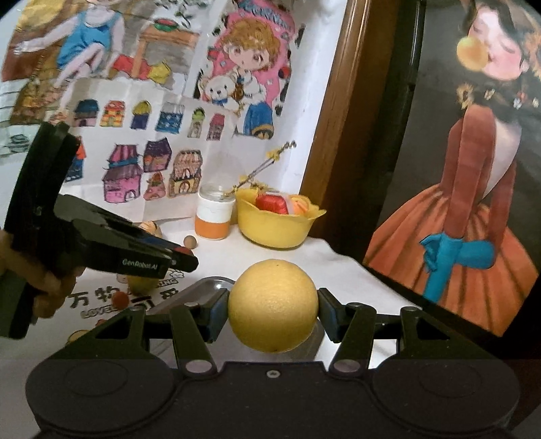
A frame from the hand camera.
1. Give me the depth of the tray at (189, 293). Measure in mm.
about 349 millimeters
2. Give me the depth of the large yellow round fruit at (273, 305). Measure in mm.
about 113 millimeters
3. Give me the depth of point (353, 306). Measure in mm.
about 100 millimeters
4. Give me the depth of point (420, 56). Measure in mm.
about 568 millimeters
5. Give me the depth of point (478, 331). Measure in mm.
about 575 millimeters
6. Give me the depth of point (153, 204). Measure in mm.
about 467 millimeters
